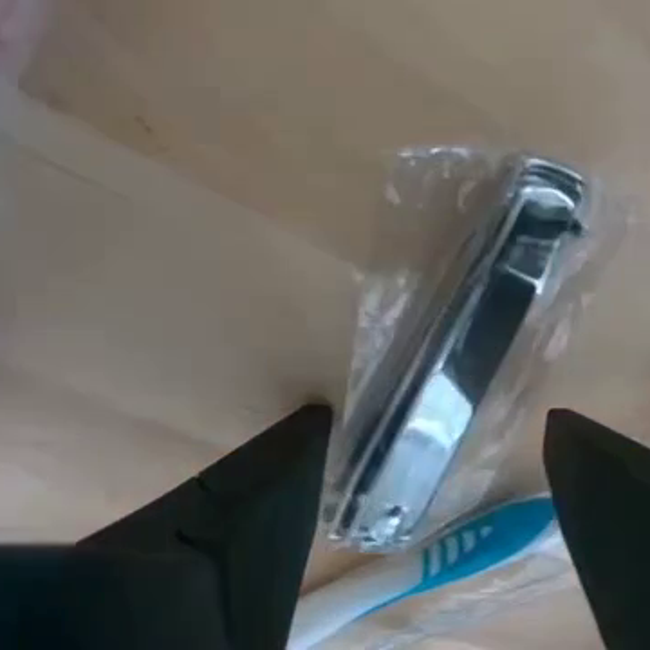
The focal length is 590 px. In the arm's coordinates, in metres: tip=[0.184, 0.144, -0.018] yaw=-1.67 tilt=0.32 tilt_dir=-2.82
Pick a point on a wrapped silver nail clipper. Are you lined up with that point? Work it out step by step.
Wrapped silver nail clipper: at (448, 371)
Going straight down, the gripper lands at: (445, 428)
Error right in the picture ≈ -0.004 m
Error up in the picture ≈ 0.027 m
Picture right, in the arm's axes = (cos(yaw), sin(yaw)) = (cos(-1.67), sin(-1.67)) = (-0.099, -0.995)
Picture up, in the arm's axes = (-sin(yaw), cos(yaw)) = (0.995, -0.099)
Move = error right × picture right + error up × picture up = -0.004 × (-0.099, -0.995) + 0.027 × (0.995, -0.099) = (0.027, 0.001) m
Goal = tip + move = (0.184, 0.144) + (0.027, 0.001) = (0.211, 0.145) m
Distance to move = √(0.027² + 0.001²) = 0.027 m
Lined up (within 0.02 m)? 0.027 ≥ 0.02, so no
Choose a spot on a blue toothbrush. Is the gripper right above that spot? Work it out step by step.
Blue toothbrush: at (475, 538)
Going straight down, the gripper lands at: (445, 428)
Error right in the picture ≈ 0.005 m
Error up in the picture ≈ -0.018 m
Picture right, in the arm's axes = (cos(yaw), sin(yaw)) = (cos(-1.67), sin(-1.67)) = (-0.099, -0.995)
Picture up, in the arm's axes = (-sin(yaw), cos(yaw)) = (0.995, -0.099)
Move = error right × picture right + error up × picture up = 0.005 × (-0.099, -0.995) + (-0.018) × (0.995, -0.099) = (-0.018, -0.003) m
Goal = tip + move = (0.184, 0.144) + (-0.018, -0.003) = (0.166, 0.141) m
Distance to move = √((-0.018)² + (-0.003)²) = 0.018 m
Lined up (within 0.02 m)? 0.018 < 0.02, so yes
